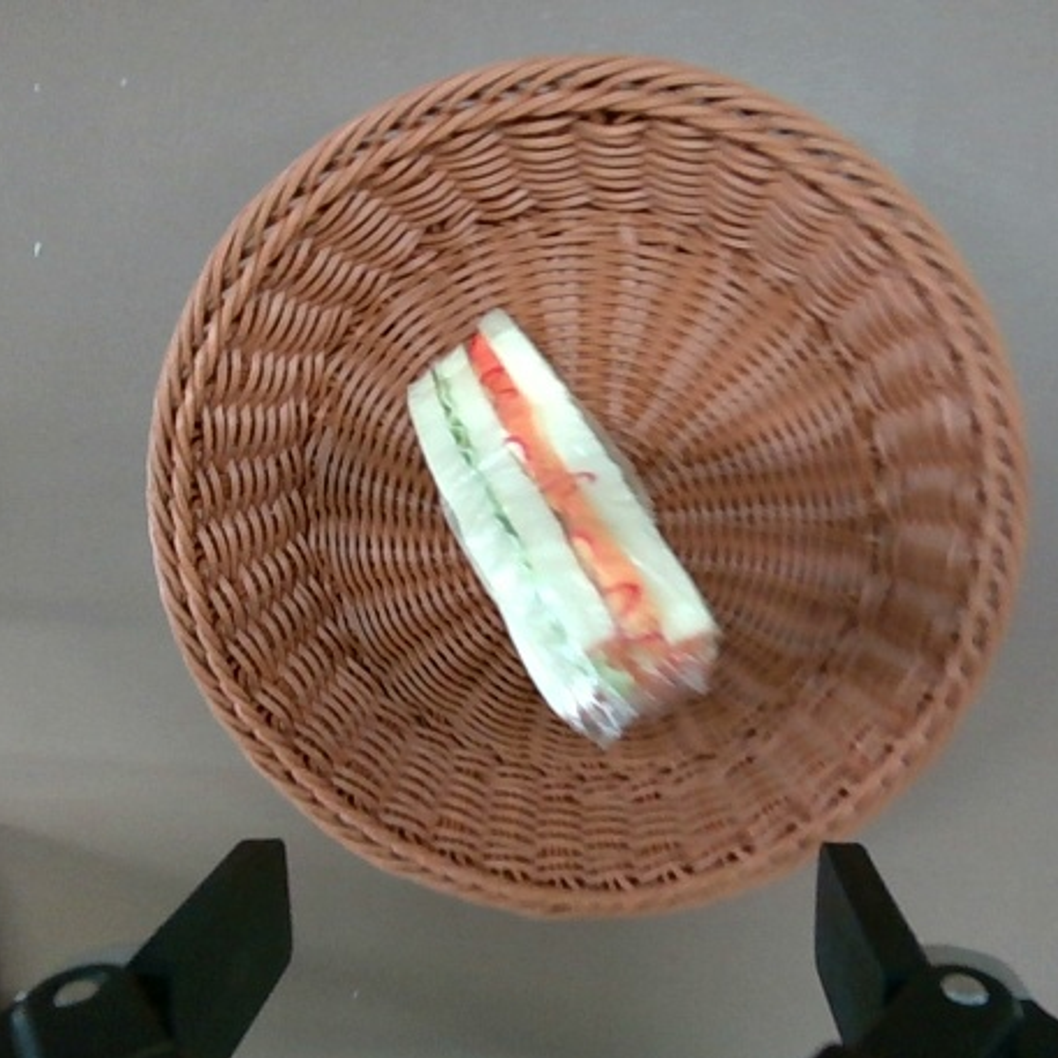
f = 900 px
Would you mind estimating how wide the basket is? roughly 28.8 centimeters
